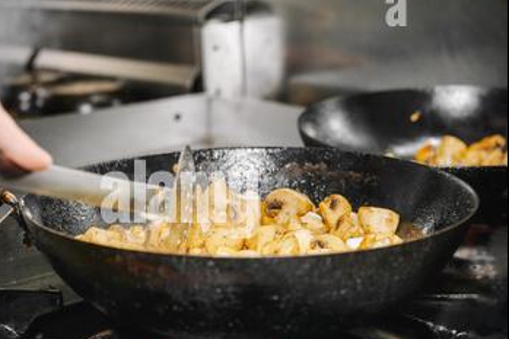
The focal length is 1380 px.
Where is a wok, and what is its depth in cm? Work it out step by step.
Position in the image: (260, 284)
Opposite edges: (67, 280), (465, 227)
Apparent size = √((465 − 67)² + (280 − 227)²) = 402 px
Actual size ≈ 27.2 cm
Depth = focal length × actual size ÷ apparent size = 1380 × 27.2 ÷ 402 = 93.4 cm
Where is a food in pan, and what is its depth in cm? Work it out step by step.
Position in the image: (260, 227)
Opposite edges: (79, 236), (397, 221)
Apparent size = √((397 − 79)² + (236 − 221)²) = 318 px
Actual size ≈ 25.0 cm
Depth = focal length × actual size ÷ apparent size = 1380 × 25.0 ÷ 318 = 108.5 cm
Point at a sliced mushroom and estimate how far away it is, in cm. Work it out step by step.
Position in the image: (288, 202)
Opposite edges: (266, 201), (314, 205)
Apparent size = √((314 − 266)² + (205 − 201)²) = 48 px
Actual size ≈ 3.9 cm
Depth = focal length × actual size ÷ apparent size = 1380 × 3.9 ÷ 48 = 112.1 cm
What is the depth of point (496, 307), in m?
1.01
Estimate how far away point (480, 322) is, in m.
1.04
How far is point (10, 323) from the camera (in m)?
1.12
